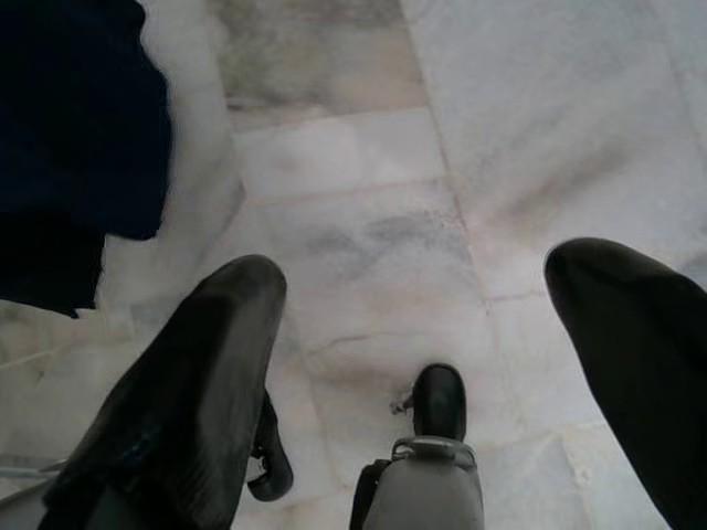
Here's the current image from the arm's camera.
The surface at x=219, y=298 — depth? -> In this image, the depth of the surface at x=219, y=298 is roughly 0.074 m.
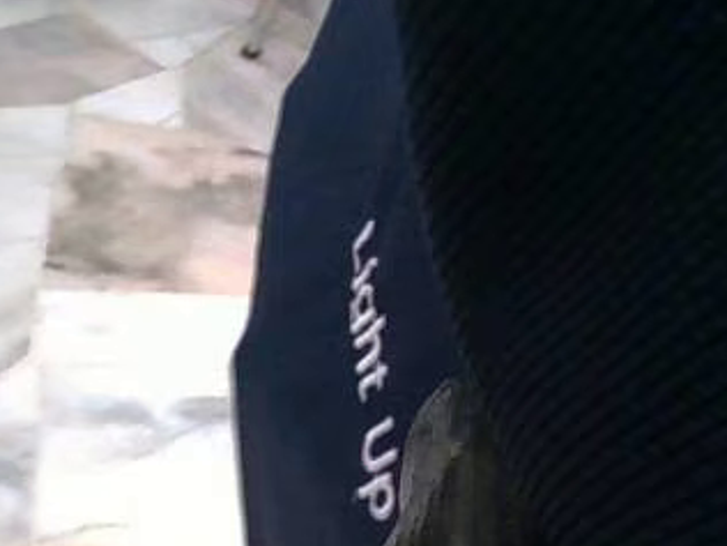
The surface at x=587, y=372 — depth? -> In this image, the depth of the surface at x=587, y=372 is roughly 0.054 m.
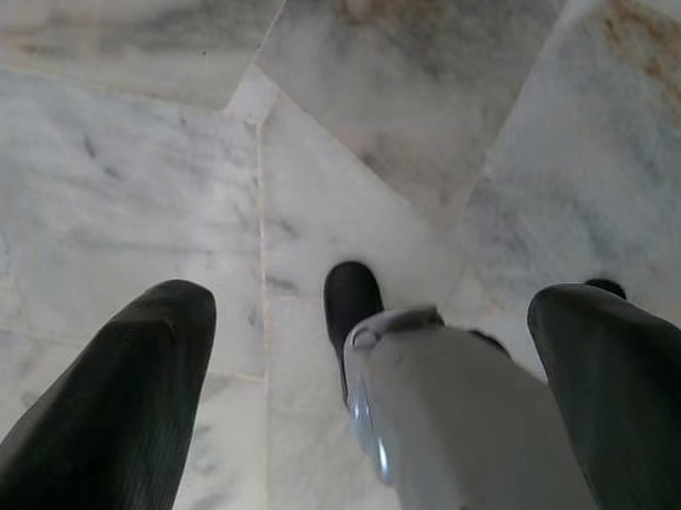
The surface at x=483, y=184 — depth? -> In this image, the depth of the surface at x=483, y=184 is roughly 0.619 m.
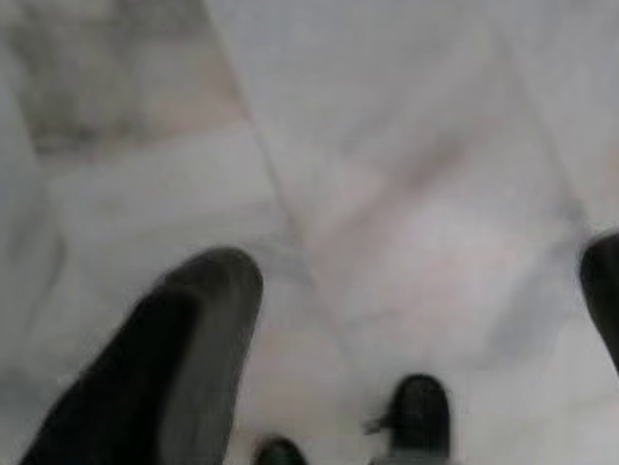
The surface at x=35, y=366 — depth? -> In this image, the depth of the surface at x=35, y=366 is roughly 0.730 m.
